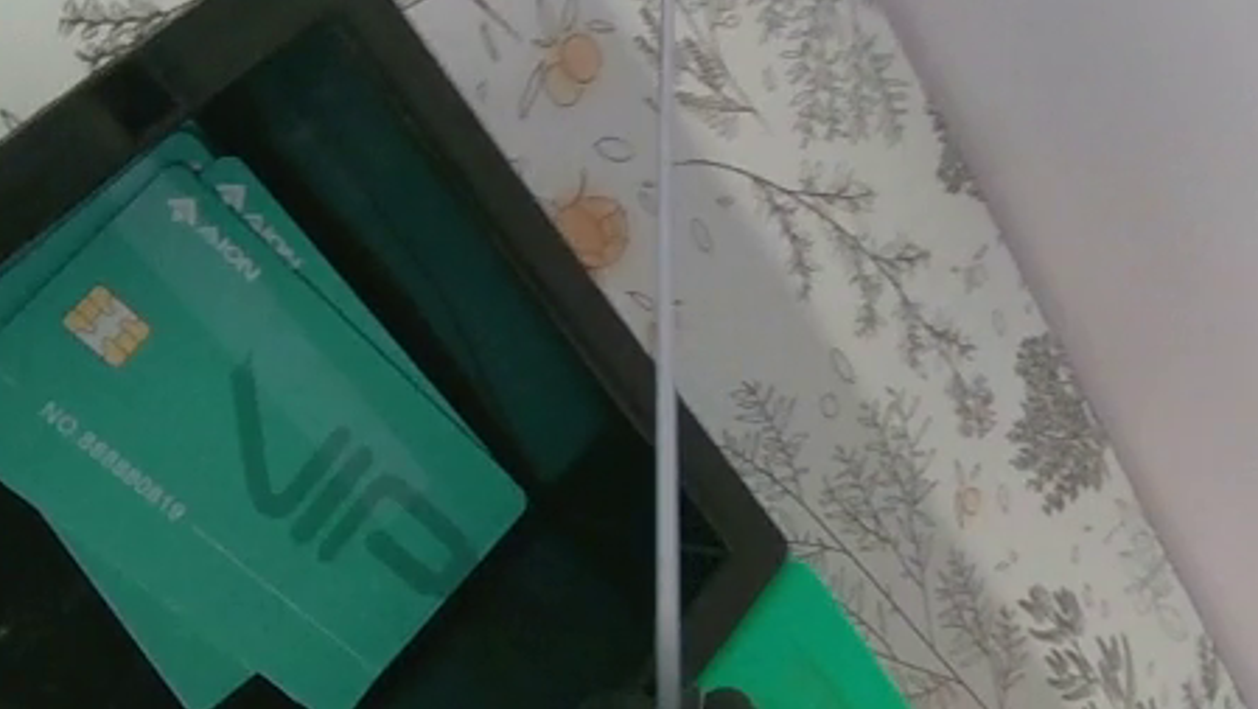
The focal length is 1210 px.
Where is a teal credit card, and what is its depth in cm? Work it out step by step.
Pixel: (245, 466)
Edge pixels: (44, 287), (413, 631)
Size in pixels = sqrt((413 - 44)**2 + (631 - 287)**2) = 504 px
True size ~ 8.5 cm
Distance = focal length * true size / size in pixels = 1210 * 8.5 / 504 = 20.4 cm
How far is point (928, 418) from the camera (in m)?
0.330
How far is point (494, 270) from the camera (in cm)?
17.2
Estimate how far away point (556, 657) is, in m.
0.189
